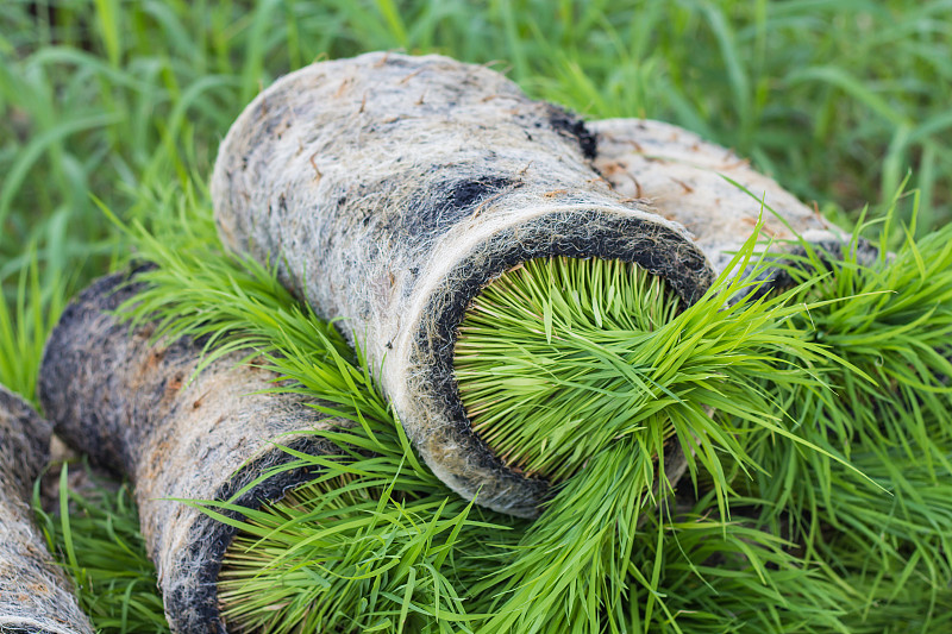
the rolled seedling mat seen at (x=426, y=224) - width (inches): 6.5
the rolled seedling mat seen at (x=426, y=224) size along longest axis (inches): 10.6
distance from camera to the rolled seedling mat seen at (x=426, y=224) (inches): 26.9
